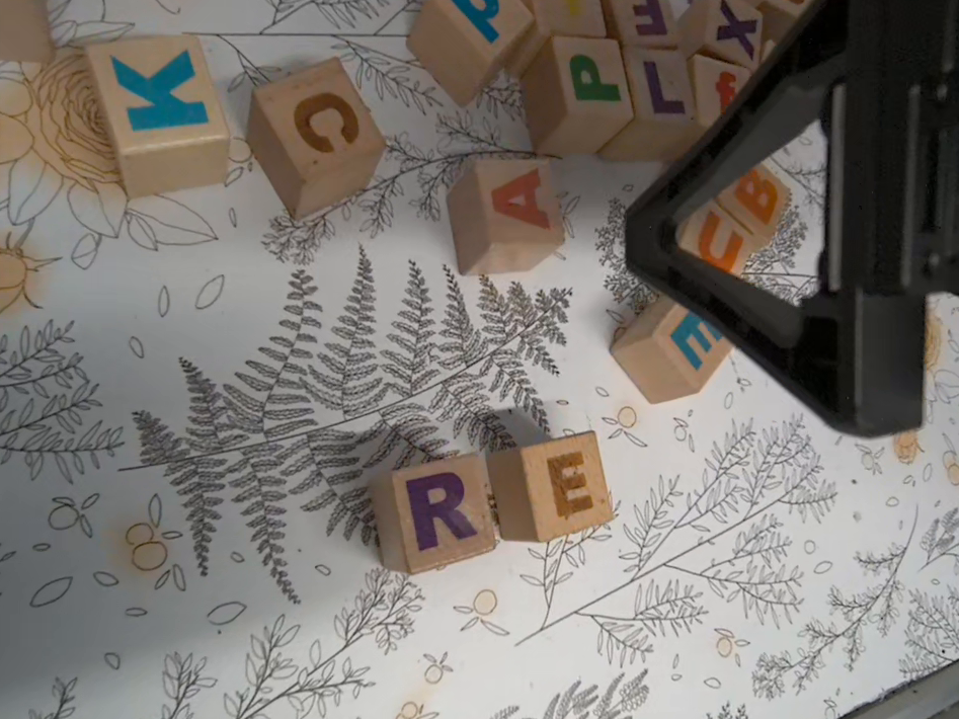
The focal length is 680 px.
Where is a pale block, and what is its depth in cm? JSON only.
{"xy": [164, 110], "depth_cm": 18.8}
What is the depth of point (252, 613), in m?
0.208
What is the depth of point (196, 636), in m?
0.201
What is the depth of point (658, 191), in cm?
15.7
